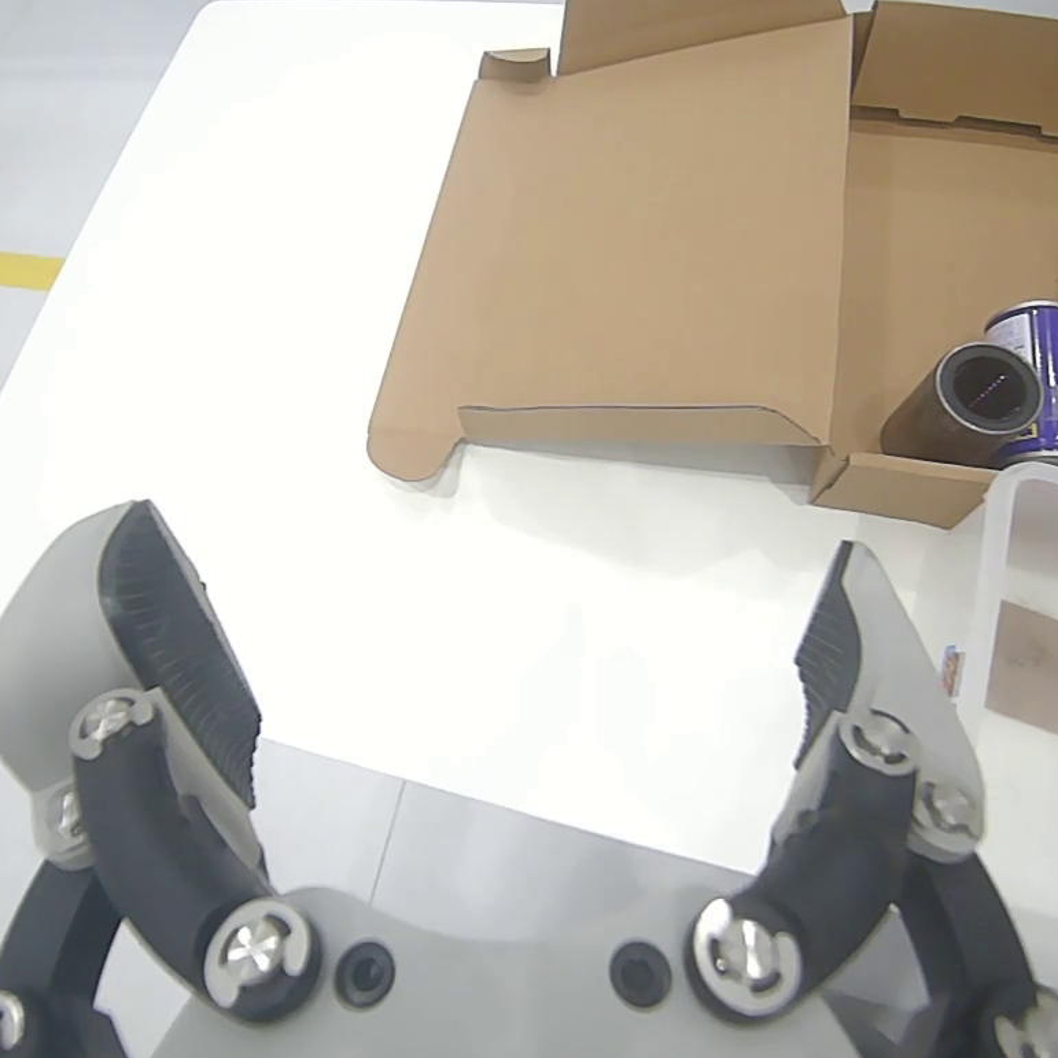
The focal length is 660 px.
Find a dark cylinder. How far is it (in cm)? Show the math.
Position in the image: (976, 398)
Edge pixels: (925, 377), (996, 449)
Span in the image = sqrt((996 - 925)**2 + (449 - 377)**2) = 101 px
Actual span ~ 4.7 cm
Depth = focal length * actual span / span in the image = 660 * 4.7 / 101 = 30.7 cm
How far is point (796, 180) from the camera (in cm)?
37.5
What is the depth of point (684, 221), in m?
0.396
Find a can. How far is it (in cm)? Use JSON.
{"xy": [1038, 328], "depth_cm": 34.2}
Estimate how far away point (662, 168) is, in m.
0.418
